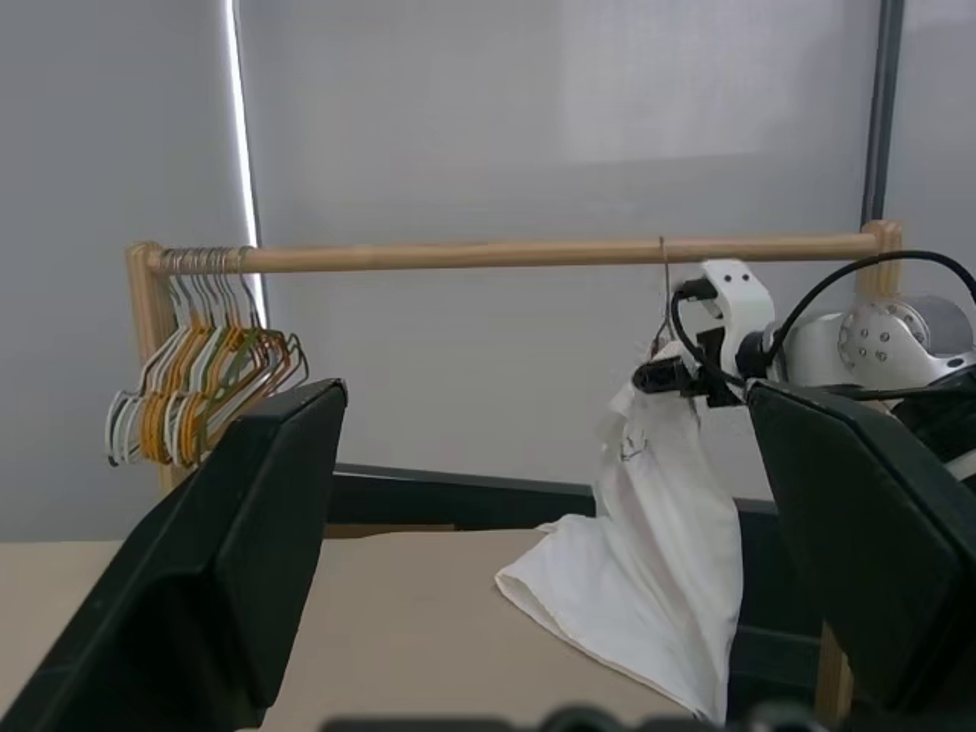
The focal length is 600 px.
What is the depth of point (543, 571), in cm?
57.0
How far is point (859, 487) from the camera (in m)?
0.07
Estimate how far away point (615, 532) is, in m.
0.57
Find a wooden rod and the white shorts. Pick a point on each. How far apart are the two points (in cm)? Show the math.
Wooden rod: at (504, 252), depth ≈ 66.1 cm
White shorts: at (662, 504), depth ≈ 53.4 cm
Difference across the image ≈ 28.5 cm
Depth difference = 66.1 − 53.4 = 12.7 cm
Distance = √(difference across the image² + depth difference²) = √(28.5² + 12.7²) = 31.2 cm
